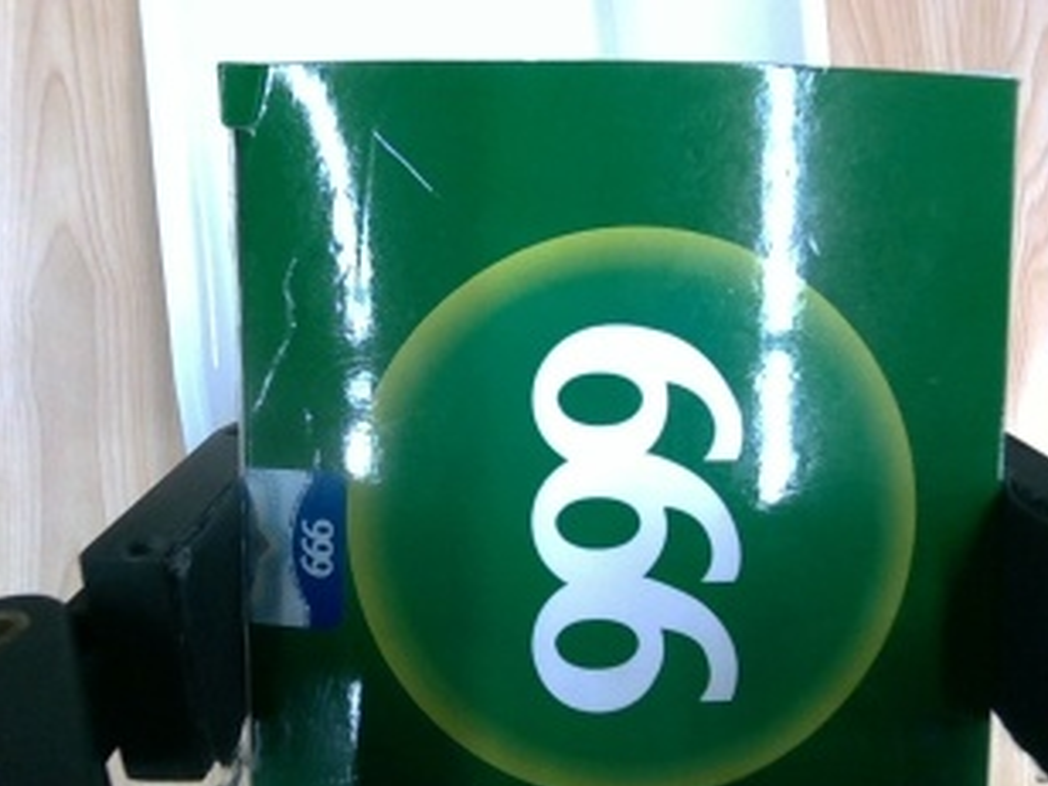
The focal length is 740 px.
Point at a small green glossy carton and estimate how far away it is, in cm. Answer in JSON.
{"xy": [624, 280], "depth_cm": 7.3}
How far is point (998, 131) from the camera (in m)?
0.072
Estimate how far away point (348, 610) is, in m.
0.076
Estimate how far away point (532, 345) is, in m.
0.073
